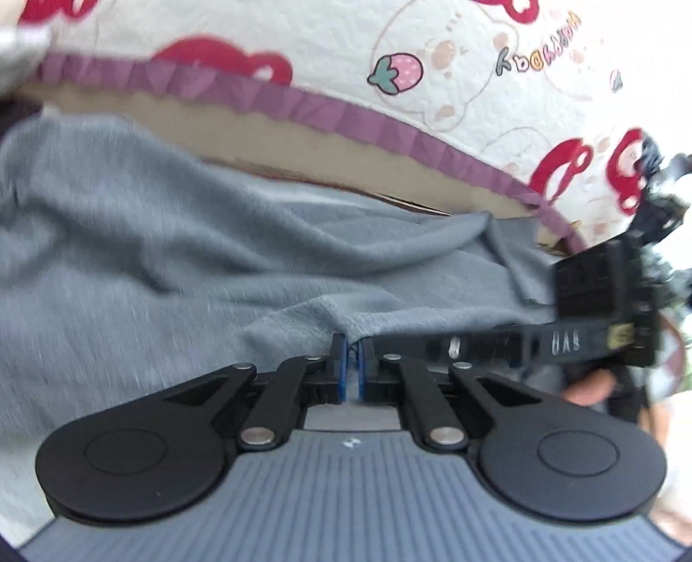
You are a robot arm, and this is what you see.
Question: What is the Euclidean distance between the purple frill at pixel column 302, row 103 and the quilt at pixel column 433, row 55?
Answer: about 19.6 cm

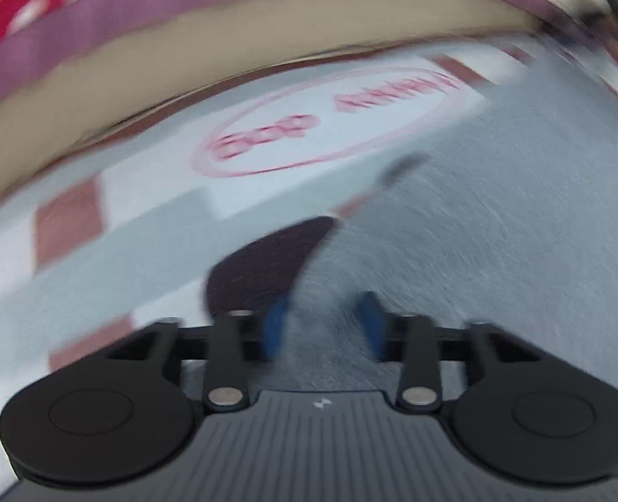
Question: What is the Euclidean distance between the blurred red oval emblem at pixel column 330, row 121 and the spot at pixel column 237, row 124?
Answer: about 7.8 cm

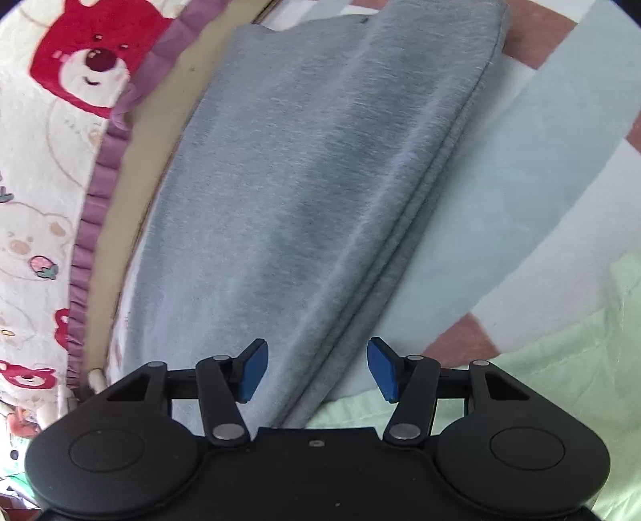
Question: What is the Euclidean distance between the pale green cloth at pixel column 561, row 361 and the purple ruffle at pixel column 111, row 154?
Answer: about 54.7 cm

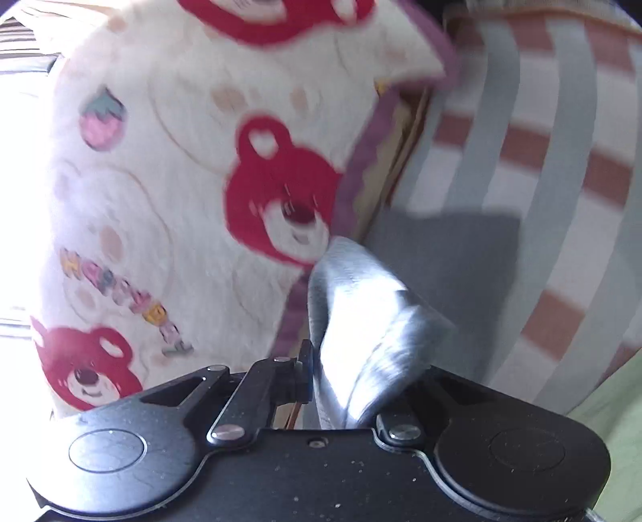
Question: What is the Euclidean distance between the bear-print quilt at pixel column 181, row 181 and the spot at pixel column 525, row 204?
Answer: about 44.8 cm

